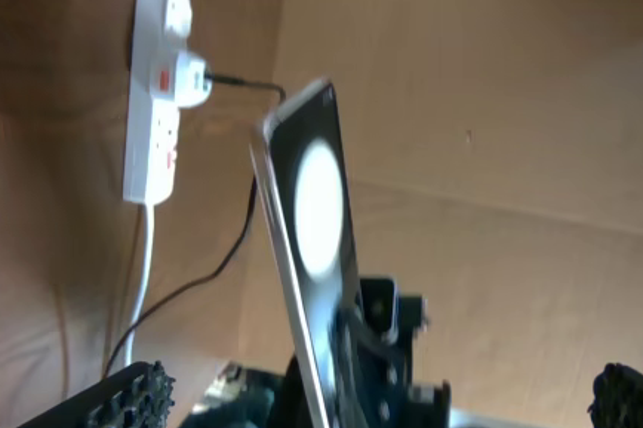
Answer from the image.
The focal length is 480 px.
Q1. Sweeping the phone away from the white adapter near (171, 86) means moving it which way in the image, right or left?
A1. right

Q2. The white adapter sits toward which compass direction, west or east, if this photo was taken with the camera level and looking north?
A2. west

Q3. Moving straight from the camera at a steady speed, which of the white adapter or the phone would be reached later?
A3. the white adapter

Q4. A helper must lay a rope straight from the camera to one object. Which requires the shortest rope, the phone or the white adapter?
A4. the phone

